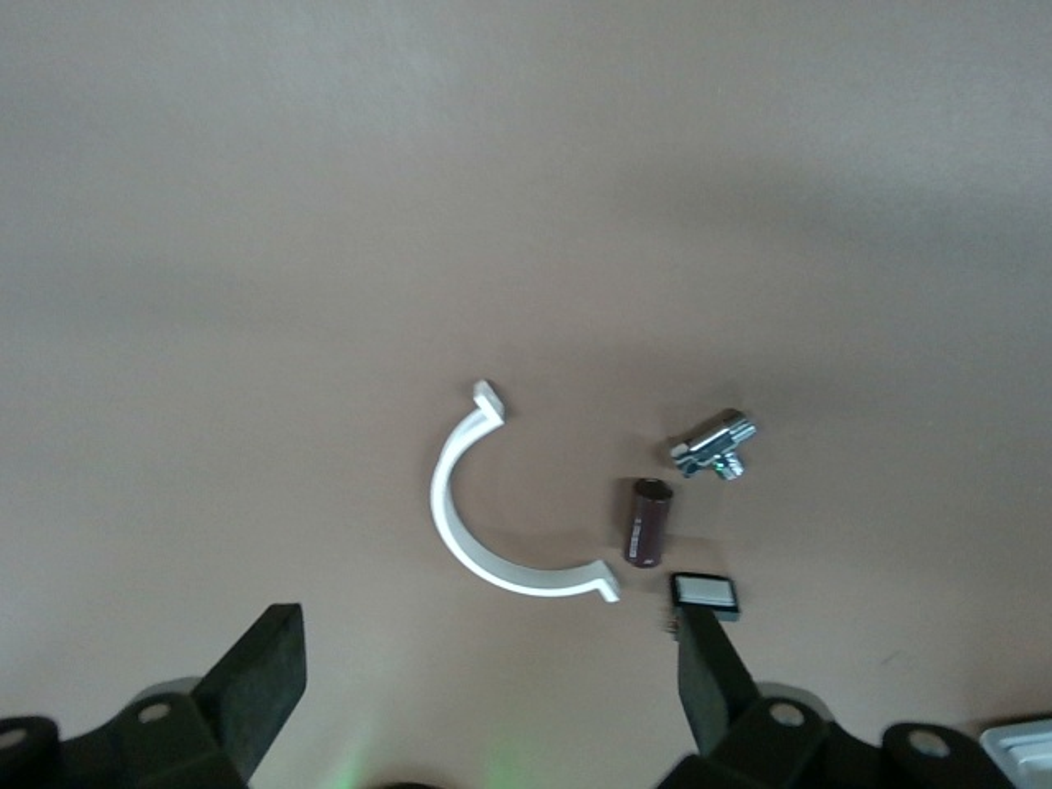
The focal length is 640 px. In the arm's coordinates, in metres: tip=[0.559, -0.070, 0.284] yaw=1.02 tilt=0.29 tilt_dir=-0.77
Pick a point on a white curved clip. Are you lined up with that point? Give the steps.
White curved clip: pixel (466, 546)
Where the gripper would land: (542, 337)
Error right in the picture ≈ -0.061 m
Error up in the picture ≈ -0.163 m
Picture right, in the arm's axes = (cos(yaw), sin(yaw)) = (cos(1.02), sin(1.02)) = (0.523, 0.852)
Picture up, in the arm's axes = (-sin(yaw), cos(yaw)) = (-0.852, 0.523)
Move = error right × picture right + error up × picture up = -0.061 × (0.523, 0.852) + (-0.163) × (-0.852, 0.523) = (0.107, -0.137) m
New position = tip + move = (0.559, -0.070) + (0.107, -0.137) = (0.666, -0.207) m
Length of the move = √(0.107² + (-0.137)²) = 0.174 m
Lined up (within 0.02 m)? 0.174 ≥ 0.02, so no
